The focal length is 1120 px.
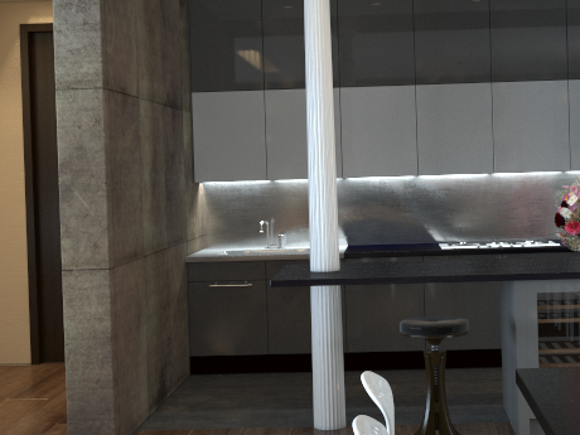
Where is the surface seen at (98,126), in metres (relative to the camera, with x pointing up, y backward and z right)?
(0.51, -6.28, -1.06)

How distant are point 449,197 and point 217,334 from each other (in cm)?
222

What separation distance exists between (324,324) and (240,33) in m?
3.13

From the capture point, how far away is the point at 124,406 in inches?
258

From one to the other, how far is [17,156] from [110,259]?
10.9 feet

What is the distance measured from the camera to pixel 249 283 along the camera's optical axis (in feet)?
28.0

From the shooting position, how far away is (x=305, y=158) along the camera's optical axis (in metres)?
8.87

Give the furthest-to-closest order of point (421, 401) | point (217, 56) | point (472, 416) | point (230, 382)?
point (217, 56), point (230, 382), point (421, 401), point (472, 416)

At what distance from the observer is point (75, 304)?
20.8 feet

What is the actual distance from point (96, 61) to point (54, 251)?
348 cm

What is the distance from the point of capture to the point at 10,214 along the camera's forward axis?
30.7 feet

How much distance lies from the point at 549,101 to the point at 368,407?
3010 millimetres

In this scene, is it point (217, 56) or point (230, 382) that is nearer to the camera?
point (230, 382)

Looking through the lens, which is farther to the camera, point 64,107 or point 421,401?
point 421,401

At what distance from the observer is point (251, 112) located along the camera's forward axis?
8.89 m

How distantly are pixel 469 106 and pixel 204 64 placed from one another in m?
2.13

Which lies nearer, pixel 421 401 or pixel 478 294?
pixel 421 401

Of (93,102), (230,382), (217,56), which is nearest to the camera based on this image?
(93,102)

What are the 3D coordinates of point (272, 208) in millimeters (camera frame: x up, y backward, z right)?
(74, -9288, -138)

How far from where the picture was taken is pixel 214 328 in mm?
8573

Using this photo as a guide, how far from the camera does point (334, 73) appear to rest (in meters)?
8.82

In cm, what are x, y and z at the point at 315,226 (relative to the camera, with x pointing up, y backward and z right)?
(-5, -661, 15)

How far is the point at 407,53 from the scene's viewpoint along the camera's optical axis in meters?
8.76
